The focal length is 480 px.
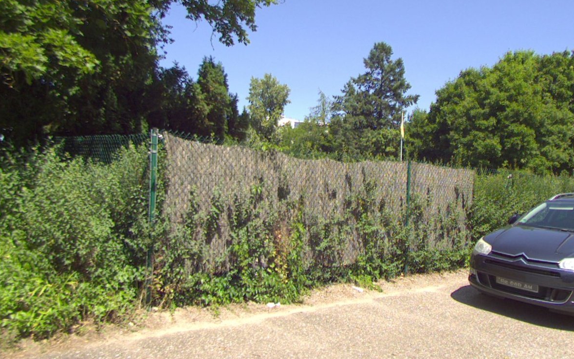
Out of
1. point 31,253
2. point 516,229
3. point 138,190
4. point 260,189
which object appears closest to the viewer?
point 31,253

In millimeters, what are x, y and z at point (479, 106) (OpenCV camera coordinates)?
(16240, -5877, 40625)

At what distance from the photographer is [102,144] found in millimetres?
8571

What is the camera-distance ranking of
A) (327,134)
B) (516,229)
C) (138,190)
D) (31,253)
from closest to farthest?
1. (31,253)
2. (138,190)
3. (516,229)
4. (327,134)

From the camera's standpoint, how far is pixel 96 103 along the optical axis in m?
8.11

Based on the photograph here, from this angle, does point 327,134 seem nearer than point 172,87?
No

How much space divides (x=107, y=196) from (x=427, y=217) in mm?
4966

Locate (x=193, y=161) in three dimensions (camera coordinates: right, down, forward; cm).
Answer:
(-101, -18, 525)

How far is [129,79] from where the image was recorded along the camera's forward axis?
832 cm

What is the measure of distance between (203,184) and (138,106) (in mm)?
4033

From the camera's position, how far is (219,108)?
8385 millimetres

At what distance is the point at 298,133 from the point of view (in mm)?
78931

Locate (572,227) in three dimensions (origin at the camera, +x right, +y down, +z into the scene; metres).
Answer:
(3.77, 0.61, 6.32)

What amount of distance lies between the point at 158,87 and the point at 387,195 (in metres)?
4.49

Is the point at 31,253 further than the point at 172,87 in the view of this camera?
No

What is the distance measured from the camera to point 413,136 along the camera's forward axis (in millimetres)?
56473

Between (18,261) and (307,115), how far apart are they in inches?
2858

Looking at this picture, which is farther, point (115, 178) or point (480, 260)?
point (480, 260)

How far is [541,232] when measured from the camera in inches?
238

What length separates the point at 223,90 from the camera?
8.26m

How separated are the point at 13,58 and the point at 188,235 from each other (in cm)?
287

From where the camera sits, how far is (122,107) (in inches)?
326

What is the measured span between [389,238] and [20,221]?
16.2ft
